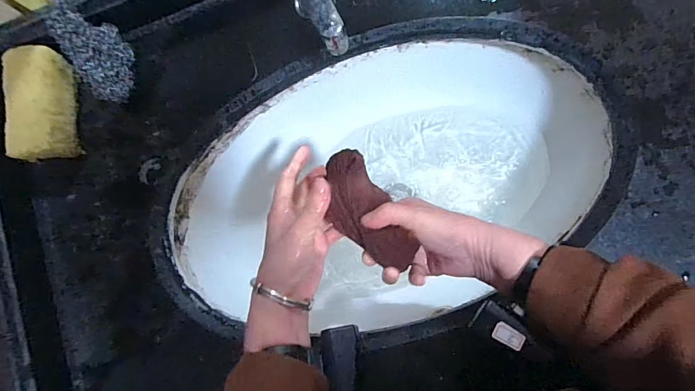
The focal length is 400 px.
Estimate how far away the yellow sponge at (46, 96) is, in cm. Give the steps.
Opposite edges: (34, 45), (43, 160)
Real size ≈ 12.9 cm
Size in the image = √((43 - 34)² + (160 - 45)²) = 115 px
Depth = focal length · real size / size in the image = 400 · 12.9 / 115 = 44.9 cm
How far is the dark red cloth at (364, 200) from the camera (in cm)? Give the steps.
Opposite edges: (328, 160), (405, 271)
Real size ≈ 12.8 cm
Size in the image = √((405 - 328)² + (271 - 160)²) = 135 px
Depth = focal length · real size / size in the image = 400 · 12.8 / 135 = 37.9 cm
